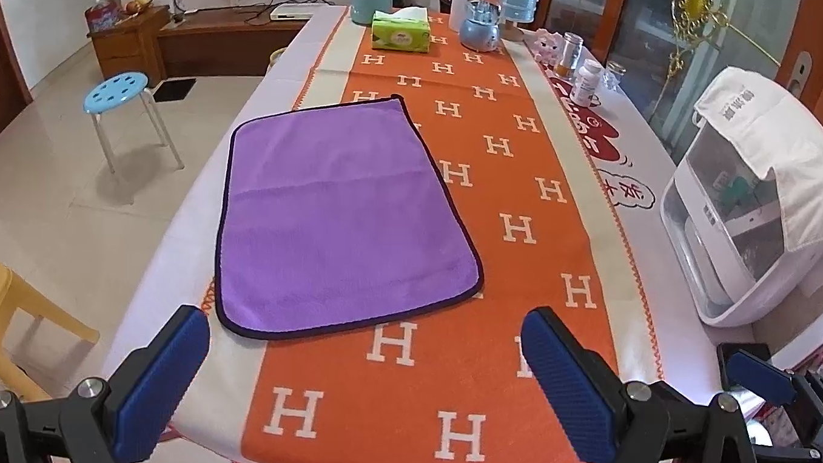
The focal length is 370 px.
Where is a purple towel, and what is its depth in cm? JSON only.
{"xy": [333, 212], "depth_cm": 44.9}
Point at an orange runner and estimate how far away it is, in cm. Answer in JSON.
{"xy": [491, 254], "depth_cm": 41.9}
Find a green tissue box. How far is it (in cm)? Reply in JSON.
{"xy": [400, 31], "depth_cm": 76.7}
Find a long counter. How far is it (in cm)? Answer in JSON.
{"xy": [631, 181], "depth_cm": 53.2}
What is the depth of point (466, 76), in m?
0.735
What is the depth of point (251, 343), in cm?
33.2
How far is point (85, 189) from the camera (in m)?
1.508
